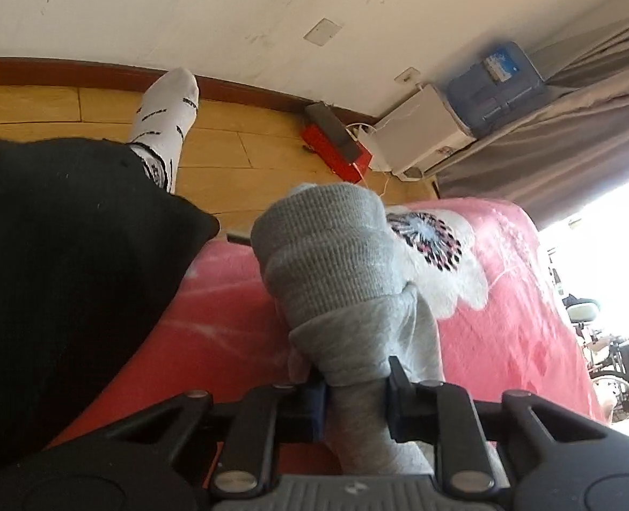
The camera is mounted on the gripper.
**Question:** Is distance camera to the spot at pixel (572,106) smaller than 2000 mm?
**Answer:** Yes

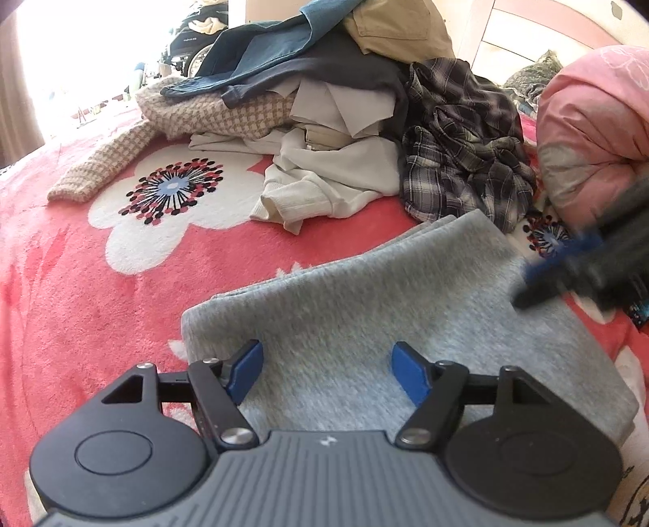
**Question:** Is distance camera to the spot at pixel (210,383) smaller than 40 mm?
**Answer:** No

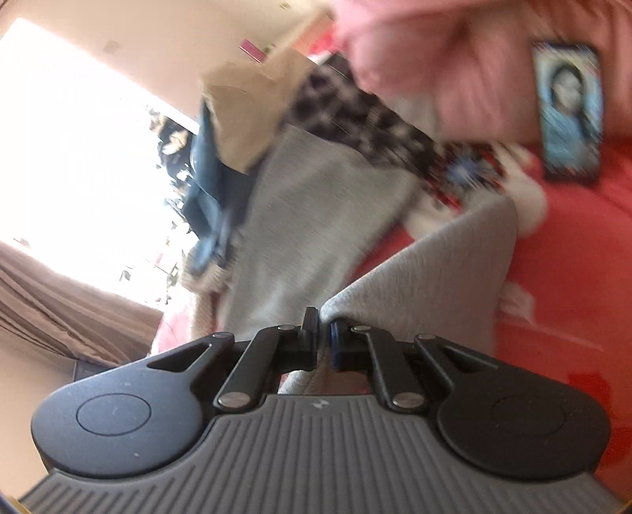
**Question:** Is distance camera to the spot at pixel (194,276) smaller than 320 mm?
**Answer:** No

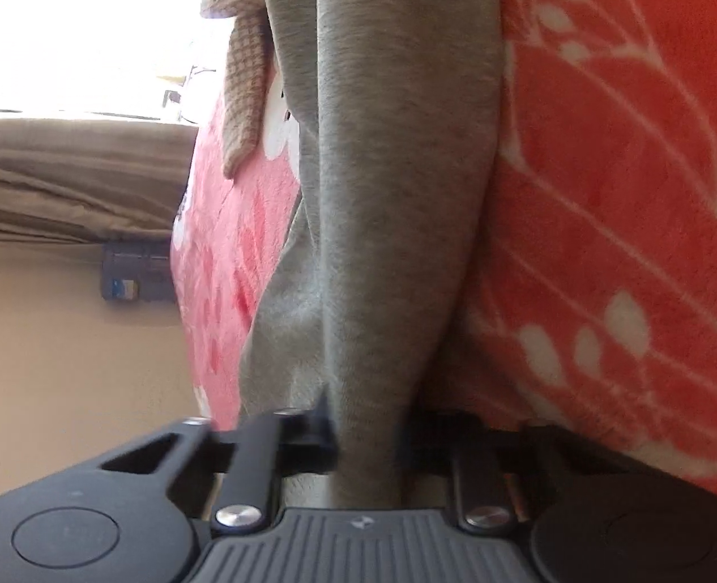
**Question:** Is distance camera to the spot at pixel (160,306) smaller than 4000 mm?
**Answer:** Yes

